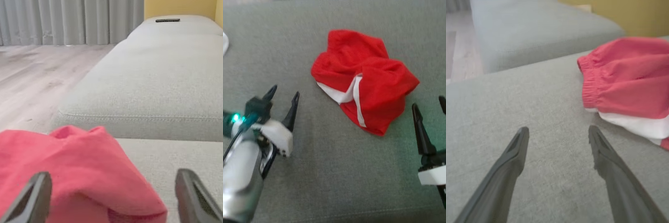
(1) whats closer to the camera the spot at x=96, y=2 or the spot at x=145, y=126
Reply in plain English.
Solution: The nearer one is the spot at x=145, y=126.
(2) Estimate the distance from the camera to the spot at x=93, y=32. Reply in plain English.
Solution: Close to 393 cm.
(3) How do the spot at x=149, y=42 and the spot at x=87, y=20 compare, which is closer to the camera? Reply in plain English.
Solution: The spot at x=149, y=42 sits closer.
